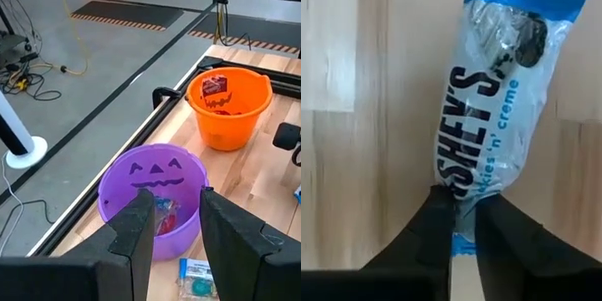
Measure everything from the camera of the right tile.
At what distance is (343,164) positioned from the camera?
107 mm

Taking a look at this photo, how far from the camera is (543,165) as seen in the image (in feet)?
0.377

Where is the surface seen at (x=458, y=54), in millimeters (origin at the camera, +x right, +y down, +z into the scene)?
(2, -25, 85)

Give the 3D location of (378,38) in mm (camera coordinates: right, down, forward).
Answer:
(-23, -36, 104)

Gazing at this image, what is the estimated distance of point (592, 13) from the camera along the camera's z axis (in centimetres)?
11.0

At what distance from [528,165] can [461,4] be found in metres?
0.057

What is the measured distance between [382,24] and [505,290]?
8.4cm

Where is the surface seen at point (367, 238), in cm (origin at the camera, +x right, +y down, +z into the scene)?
(-2.9, 3.0, 11.1)

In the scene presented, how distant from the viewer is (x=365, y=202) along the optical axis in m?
0.110

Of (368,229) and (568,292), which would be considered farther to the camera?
(368,229)

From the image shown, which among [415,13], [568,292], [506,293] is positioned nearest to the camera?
[568,292]

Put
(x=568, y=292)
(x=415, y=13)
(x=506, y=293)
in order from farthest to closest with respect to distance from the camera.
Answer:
1. (x=415, y=13)
2. (x=506, y=293)
3. (x=568, y=292)

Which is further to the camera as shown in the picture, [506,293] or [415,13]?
[415,13]

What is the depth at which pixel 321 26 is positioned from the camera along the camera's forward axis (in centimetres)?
10.1

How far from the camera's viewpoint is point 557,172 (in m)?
0.116

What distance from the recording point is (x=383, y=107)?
0.349 ft

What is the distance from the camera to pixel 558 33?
0.081m

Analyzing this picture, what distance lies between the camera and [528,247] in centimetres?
6.7

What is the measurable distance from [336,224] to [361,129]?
3.3 centimetres

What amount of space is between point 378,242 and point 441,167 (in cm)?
3.8

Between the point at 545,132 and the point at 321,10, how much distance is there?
82 mm

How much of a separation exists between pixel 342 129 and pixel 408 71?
2.8cm

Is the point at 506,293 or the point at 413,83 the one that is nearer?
the point at 506,293
